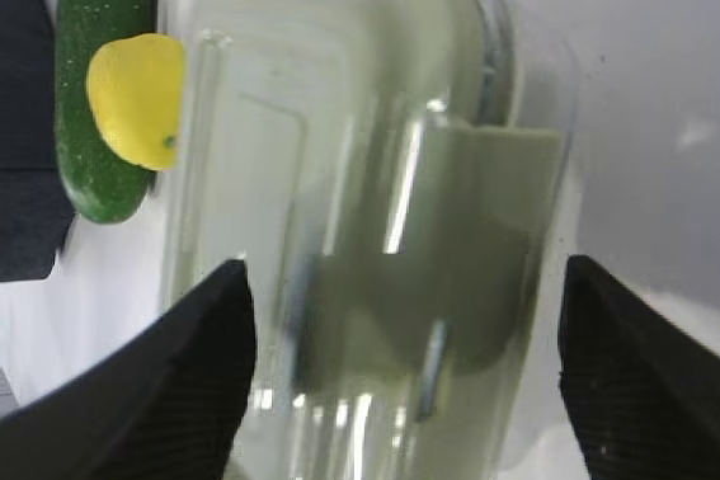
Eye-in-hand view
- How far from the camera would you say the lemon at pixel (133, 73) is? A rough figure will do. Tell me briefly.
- Close to 253 millimeters.
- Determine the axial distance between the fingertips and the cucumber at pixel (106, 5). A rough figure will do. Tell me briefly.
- Around 212 millimeters to go.
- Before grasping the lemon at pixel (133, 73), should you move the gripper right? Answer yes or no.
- No.
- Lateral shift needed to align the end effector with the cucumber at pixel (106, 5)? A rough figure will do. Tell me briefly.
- It's 139 millimeters left.
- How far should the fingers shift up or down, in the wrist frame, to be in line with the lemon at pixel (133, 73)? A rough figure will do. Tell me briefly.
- I'd say 4 millimeters up.
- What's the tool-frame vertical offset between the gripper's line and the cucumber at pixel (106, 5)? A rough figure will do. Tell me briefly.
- 20 millimeters up relative to the gripper axis.
